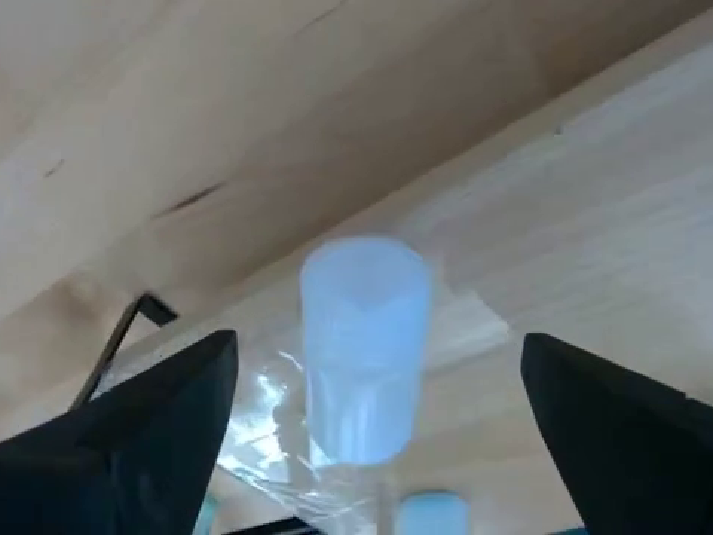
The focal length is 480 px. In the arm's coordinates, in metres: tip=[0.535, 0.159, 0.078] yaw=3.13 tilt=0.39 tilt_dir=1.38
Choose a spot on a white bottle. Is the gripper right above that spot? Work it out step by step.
White bottle: pixel (364, 274)
Going straight down, the gripper lands at: (385, 314)
Offset right in the picture ≈ -0.006 m
Offset up in the picture ≈ 0.006 m
Picture right, in the arm's axes = (cos(yaw), sin(yaw)) = (cos(3.13), sin(3.13)) = (-1.000, 0.012)
Picture up, in the arm's axes = (-sin(yaw), cos(yaw)) = (-0.012, -1.000)
Move = offset right × picture right + offset up × picture up = -0.006 × (-1.000, 0.012) + 0.006 × (-0.012, -1.000) = (0.006, -0.006) m
Goal = tip + move = (0.535, 0.159) + (0.006, -0.006) = (0.541, 0.153) m
Length of the move = √(0.006² + (-0.006)²) = 0.008 m
Lined up (within 0.02 m)? 0.008 < 0.02, so yes
